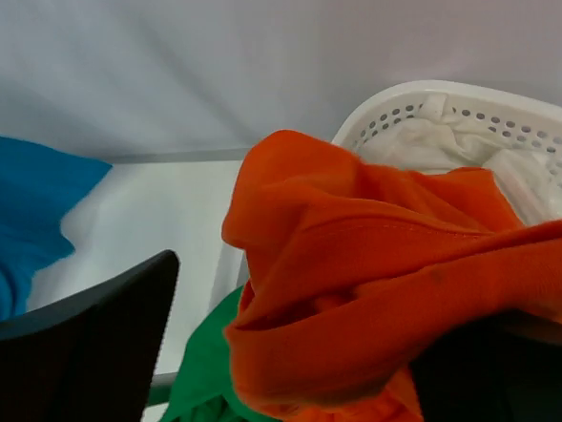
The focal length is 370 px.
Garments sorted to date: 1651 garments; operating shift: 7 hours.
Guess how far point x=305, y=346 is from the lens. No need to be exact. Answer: 0.08m
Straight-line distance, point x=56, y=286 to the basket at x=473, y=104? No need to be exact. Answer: 0.53m
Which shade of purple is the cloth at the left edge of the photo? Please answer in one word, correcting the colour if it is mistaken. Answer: Blue
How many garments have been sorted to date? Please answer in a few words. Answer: 1651 garments
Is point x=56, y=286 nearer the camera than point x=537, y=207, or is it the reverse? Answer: point x=537, y=207
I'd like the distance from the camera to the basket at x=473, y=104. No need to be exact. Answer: 0.30m
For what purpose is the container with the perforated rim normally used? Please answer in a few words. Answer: Holding laundry or other items
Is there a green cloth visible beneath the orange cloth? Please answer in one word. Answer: Yes
